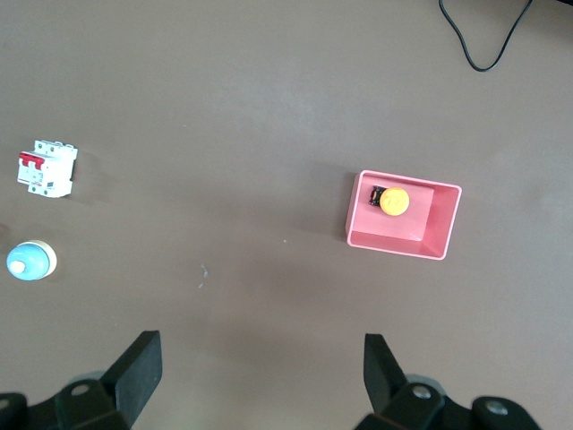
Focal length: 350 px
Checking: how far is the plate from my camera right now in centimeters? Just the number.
No plate visible
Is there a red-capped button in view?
No
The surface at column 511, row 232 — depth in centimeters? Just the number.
56.4
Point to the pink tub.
column 421, row 242
